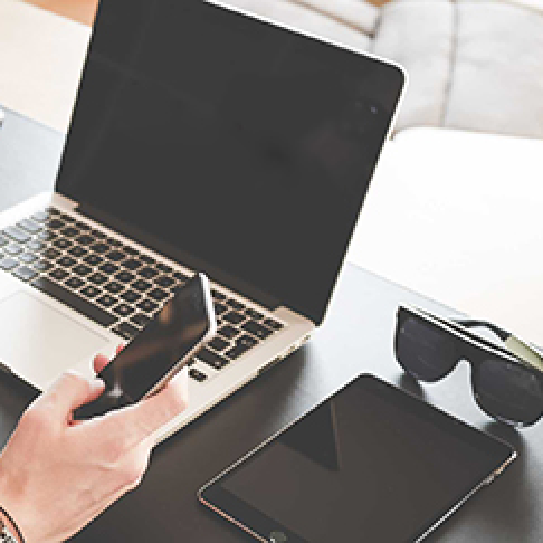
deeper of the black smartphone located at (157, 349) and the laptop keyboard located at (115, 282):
the laptop keyboard
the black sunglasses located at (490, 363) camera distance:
116.0 cm
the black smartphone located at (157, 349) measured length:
12.7 cm
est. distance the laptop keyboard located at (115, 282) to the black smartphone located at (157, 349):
24.0 cm
